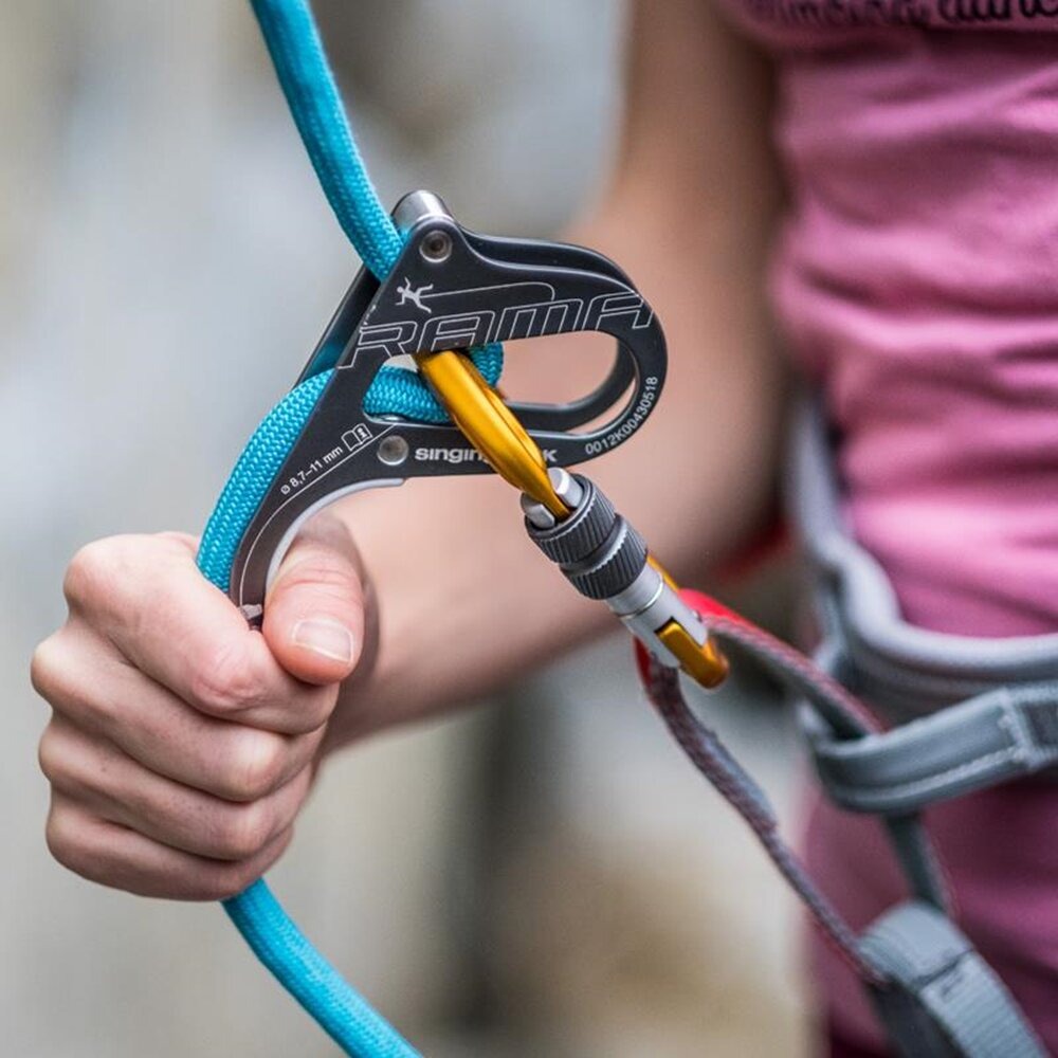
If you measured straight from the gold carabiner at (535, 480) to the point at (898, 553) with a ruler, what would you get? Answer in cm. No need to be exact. 22 centimetres.
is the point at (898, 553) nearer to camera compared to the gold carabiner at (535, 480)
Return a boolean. False
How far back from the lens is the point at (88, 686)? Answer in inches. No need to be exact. 22 inches.
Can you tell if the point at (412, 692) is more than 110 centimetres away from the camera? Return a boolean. False
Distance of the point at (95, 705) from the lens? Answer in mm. 558 millimetres.
